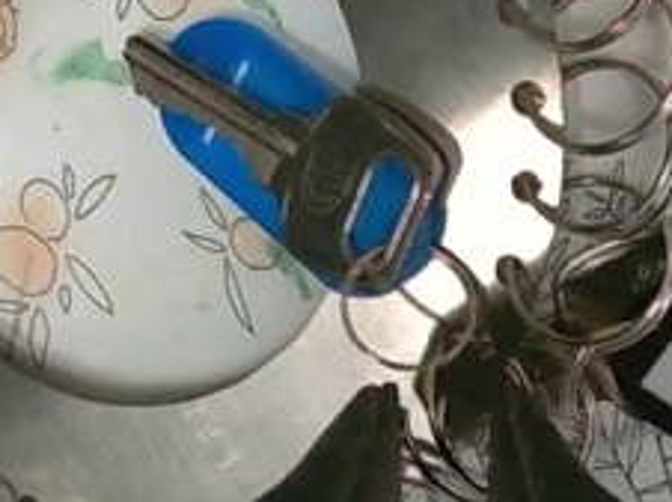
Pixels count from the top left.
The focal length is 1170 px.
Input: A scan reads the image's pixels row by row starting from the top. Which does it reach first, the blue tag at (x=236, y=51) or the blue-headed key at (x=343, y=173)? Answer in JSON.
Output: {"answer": "the blue tag"}
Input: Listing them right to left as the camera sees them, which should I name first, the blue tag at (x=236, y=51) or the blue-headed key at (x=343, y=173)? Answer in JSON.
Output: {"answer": "the blue-headed key"}
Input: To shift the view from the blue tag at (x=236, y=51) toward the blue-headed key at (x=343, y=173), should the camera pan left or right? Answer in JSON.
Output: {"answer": "right"}
